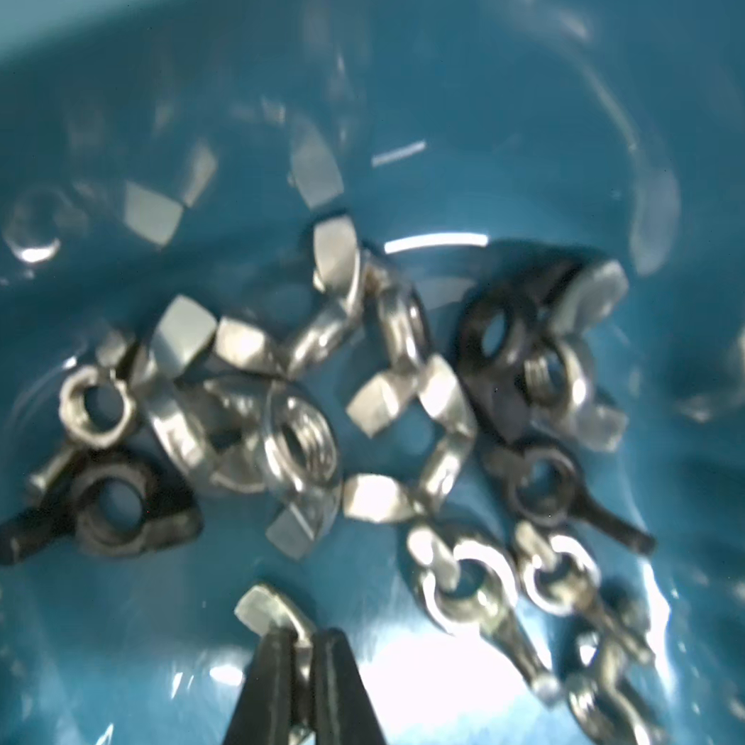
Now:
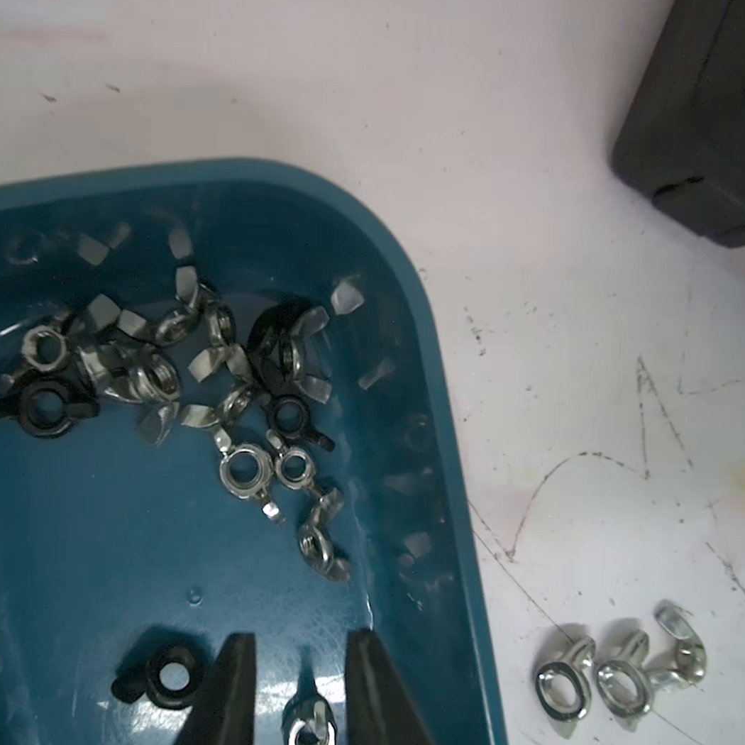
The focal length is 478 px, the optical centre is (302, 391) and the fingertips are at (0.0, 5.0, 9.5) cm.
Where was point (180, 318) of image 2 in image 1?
[332, 329]
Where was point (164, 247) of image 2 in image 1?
[286, 187]
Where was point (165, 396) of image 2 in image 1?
[314, 476]
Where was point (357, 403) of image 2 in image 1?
[678, 443]
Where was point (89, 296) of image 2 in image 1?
[159, 303]
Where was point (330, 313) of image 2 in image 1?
[629, 274]
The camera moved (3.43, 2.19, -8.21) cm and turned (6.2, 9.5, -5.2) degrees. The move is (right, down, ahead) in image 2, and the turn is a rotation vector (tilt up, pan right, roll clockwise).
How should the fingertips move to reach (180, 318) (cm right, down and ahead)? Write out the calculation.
Match in image 1: (332, 329)
Lens distortion: small
Corrected for the turn = (332, 329) rotated by (-6.2, -9.5, 5.2) degrees = (256, 380)
Parallax in x = 256 - 180 = 76 px
Pixels from centre = 256 - 302 = -46 px
Depth = (focal length × move right - pixels from centre × move ahead) / parallax = (478 × 3.43 - (-46) × (-8.21)) / 76 = (1639.54 - 377.66) / 76 = 1261.88 / 76 = 16.6 cm
Right of the camera = (x - centre x) × depth / focal length = (180 - 302) × 16.6 / 478 = -4.2 cm
Down from the camera = (y - centre y) × depth / focal length = (318 - 391) × 16.6 / 478 = -2.5 cm
Offset = (right, down, depth) - fingertips = (-4.2, -2.5, 16.6) - (0.0, 5.0, 9.5) = (-4.2, -7.5, 7.1) cm
Between the fingers? no
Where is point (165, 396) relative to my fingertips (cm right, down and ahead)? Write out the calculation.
Match in image 1: (314, 476)
Lens distortion: small
Corrected for the turn = (314, 476) rotated by (-6.2, -9.5, 5.2) degrees = (223, 529)
Parallax in y = 529 - 396 = 133 px
Pixels from centre = 529 - 391 = 138 px
Depth = (focal length × move down - pixels from centre × move ahead) / parallax = (478 × 2.19 - 138 × (-8.21)) / 133 = (1046.82 - (-1132.98)) / 133 = 2179.8 / 133 = 16.4 cm
Right of the camera = (x - centre x) × depth / focal length = (165 - 302) × 16.4 / 478 = -4.7 cm
Down from the camera = (y - centre y) × depth / focal length = (396 - 391) × 16.4 / 478 = 0.2 cm
Offset = (right, down, depth) - fingertips = (-4.7, 0.2, 16.4) - (0.0, 5.0, 9.5) = (-4.7, -4.8, 6.9) cm
Between the fingers? no
